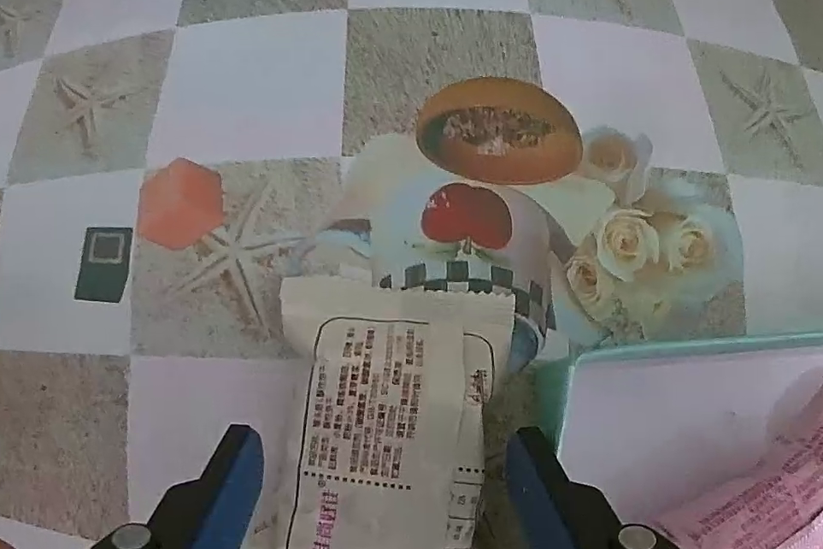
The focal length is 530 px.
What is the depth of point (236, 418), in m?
0.146
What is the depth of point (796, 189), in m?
0.152
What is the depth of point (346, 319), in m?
0.144
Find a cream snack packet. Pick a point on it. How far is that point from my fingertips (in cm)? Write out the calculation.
Where the fingertips would meet: at (385, 441), depth ≈ 12.9 cm
Cream snack packet: at (379, 494), depth ≈ 12.4 cm
Forward = object depth − fingertip depth = 12.4 − 12.9 = -0.5 cm
Right of the fingertips ≈ -0.2 cm
Down from the fingertips ≈ 1.2 cm
Total distance = √(forward² + right² + down²) = √((-0.5)² + (-0.2)² + 1.2²) = 1.3 cm
